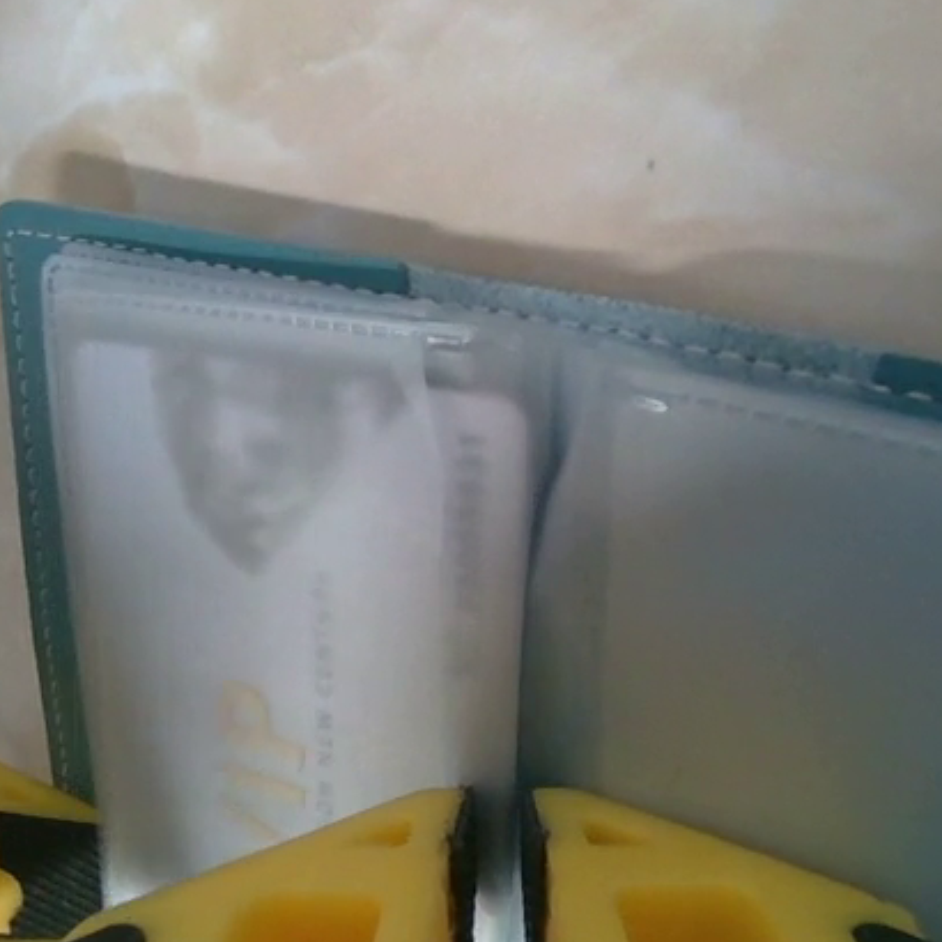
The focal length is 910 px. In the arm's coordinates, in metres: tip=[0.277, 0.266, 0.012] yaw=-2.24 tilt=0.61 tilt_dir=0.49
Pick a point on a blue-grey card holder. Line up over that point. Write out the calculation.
Blue-grey card holder: pixel (878, 616)
Going straight down, the gripper lands at: (505, 829)
Offset right in the picture: about 0.034 m
Offset up in the picture: about 0.031 m
Picture right, in the arm's axes = (cos(yaw), sin(yaw)) = (cos(-2.24), sin(-2.24)) = (-0.620, -0.784)
Picture up, in the arm's axes = (-sin(yaw), cos(yaw)) = (0.784, -0.620)
Move = offset right * picture right + offset up * picture up = 0.034 * (-0.620, -0.784) + 0.031 * (0.784, -0.620) = (0.003, -0.046) m
New position = tip + move = (0.277, 0.266) + (0.003, -0.046) = (0.280, 0.220) m
Distance to move = sqrt(0.003^2 + (-0.046)^2) = 0.046 m
Lined up to begin with (within 0.02 m)? 0.046 >= 0.02, so no
